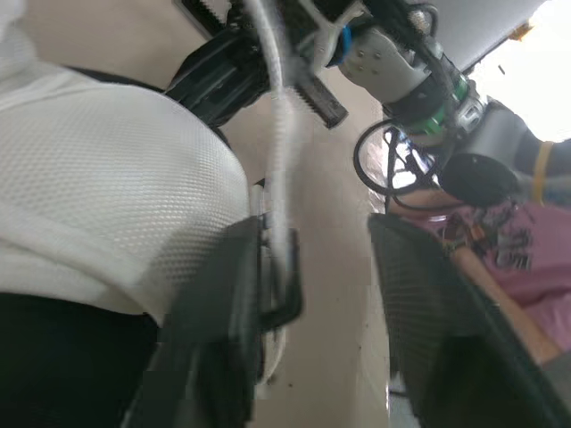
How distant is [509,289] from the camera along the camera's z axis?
2.666ft

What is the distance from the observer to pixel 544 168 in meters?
0.254

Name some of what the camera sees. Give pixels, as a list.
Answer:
- thin white strap (275,134)

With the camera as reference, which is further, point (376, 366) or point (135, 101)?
point (376, 366)

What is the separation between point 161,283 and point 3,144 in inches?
1.76

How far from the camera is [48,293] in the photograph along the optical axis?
70 millimetres

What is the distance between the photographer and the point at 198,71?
154 mm

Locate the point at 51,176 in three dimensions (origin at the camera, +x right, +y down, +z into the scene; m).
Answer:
(-0.050, -0.008, 0.074)

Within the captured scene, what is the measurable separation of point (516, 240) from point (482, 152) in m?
0.714

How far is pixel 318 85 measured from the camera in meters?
0.188

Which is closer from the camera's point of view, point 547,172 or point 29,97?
point 29,97

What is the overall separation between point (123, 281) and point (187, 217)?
0.076 ft

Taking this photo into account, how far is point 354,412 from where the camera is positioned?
0.589 ft

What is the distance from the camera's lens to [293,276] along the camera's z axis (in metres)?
0.093

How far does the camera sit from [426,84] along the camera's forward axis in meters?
0.251

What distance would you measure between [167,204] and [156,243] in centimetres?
1.1

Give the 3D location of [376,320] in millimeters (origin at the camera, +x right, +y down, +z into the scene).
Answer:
(63, 75, 243)

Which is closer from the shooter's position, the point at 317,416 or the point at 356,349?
the point at 317,416
